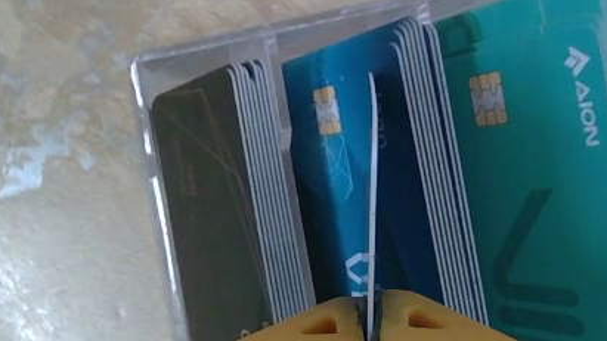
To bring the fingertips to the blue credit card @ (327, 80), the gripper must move 0.011 m left, 0.020 m up and 0.051 m forward.
